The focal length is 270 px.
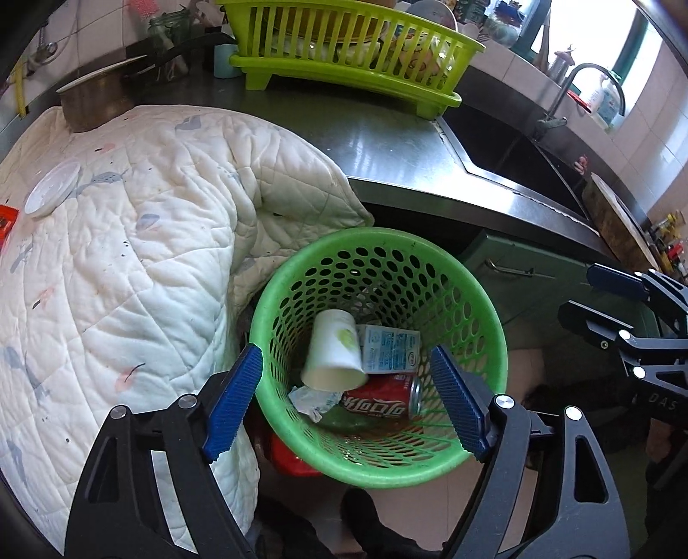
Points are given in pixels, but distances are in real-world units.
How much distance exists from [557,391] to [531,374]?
17.9 cm

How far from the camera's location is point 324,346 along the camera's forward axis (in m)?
0.287

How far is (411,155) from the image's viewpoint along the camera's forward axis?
0.306 metres

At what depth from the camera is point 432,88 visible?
337 millimetres

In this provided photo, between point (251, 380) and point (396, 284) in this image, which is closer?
point (251, 380)

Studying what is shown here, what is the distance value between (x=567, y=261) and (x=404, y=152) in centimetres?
38.6

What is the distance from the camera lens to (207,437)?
61 mm

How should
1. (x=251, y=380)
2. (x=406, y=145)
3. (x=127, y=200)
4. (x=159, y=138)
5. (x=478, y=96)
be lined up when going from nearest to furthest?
(x=251, y=380) → (x=127, y=200) → (x=159, y=138) → (x=406, y=145) → (x=478, y=96)

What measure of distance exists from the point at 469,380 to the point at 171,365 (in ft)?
0.512

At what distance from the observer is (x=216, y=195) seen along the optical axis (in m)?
0.195

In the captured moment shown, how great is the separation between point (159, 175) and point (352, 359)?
27.4cm

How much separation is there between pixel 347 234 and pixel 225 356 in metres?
0.183

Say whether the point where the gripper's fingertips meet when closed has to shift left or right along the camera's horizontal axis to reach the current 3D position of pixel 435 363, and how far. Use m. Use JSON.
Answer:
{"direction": "right", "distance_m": 0.040}

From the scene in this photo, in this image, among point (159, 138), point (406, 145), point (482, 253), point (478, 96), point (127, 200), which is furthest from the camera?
point (478, 96)

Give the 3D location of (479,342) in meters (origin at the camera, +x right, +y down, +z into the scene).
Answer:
(0.162, 0.079, 0.289)

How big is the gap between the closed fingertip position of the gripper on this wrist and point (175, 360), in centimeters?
10.4

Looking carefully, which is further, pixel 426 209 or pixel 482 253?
pixel 482 253

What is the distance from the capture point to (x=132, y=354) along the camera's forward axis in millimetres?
117

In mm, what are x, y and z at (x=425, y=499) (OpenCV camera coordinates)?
(288, 805, 680)

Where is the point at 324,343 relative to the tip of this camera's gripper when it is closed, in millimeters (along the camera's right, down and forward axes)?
(-25, 39, 159)

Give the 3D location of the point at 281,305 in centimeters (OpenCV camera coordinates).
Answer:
(-6.5, 2.8, 26.1)

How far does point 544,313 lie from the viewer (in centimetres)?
61.2

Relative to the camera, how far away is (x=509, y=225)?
1.017ft

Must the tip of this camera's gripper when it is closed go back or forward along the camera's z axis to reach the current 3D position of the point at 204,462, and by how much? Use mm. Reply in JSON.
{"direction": "back", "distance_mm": 81}

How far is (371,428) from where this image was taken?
13.56 inches

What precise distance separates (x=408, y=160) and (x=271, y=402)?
29.8 cm

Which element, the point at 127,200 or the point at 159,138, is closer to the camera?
the point at 127,200
